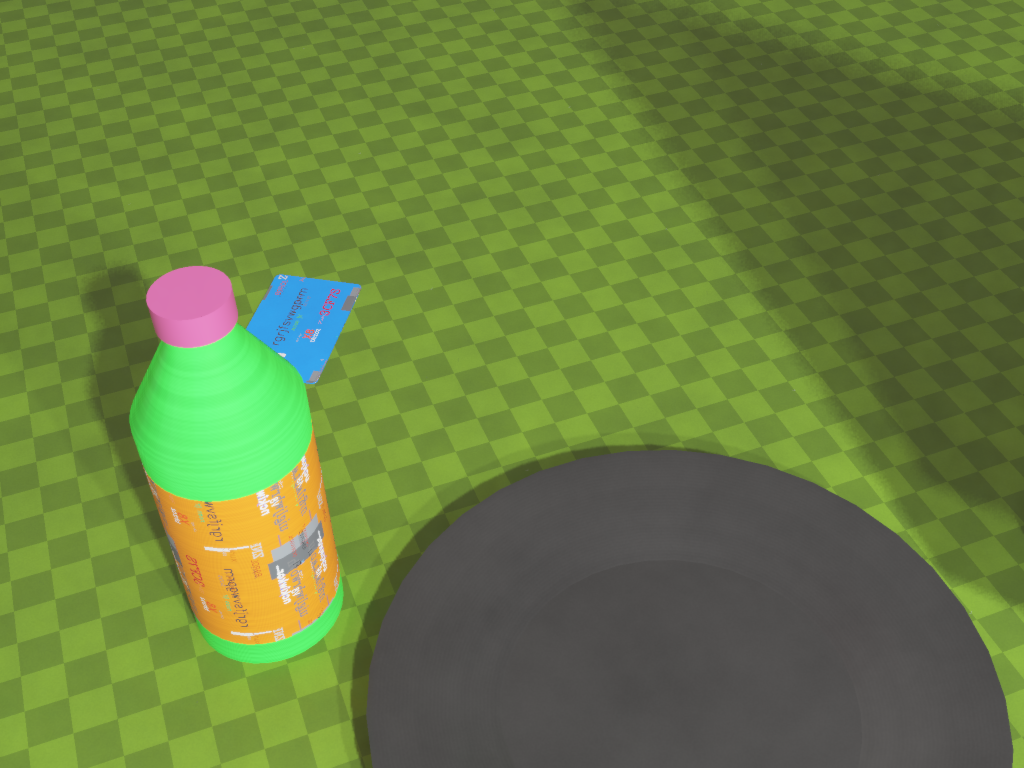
the bottle seen at (235, 474) vs the card seen at (304, 320) nearer: the bottle
farther from camera (the spot at (715, 458) vs the spot at (182, 417)): the spot at (715, 458)
camera-to-spot at (33, 207) distance: 78 cm
which nearer the spot at (831, 756) vs the spot at (664, 121): the spot at (831, 756)
viewer distance to the spot at (855, 705): 51 cm
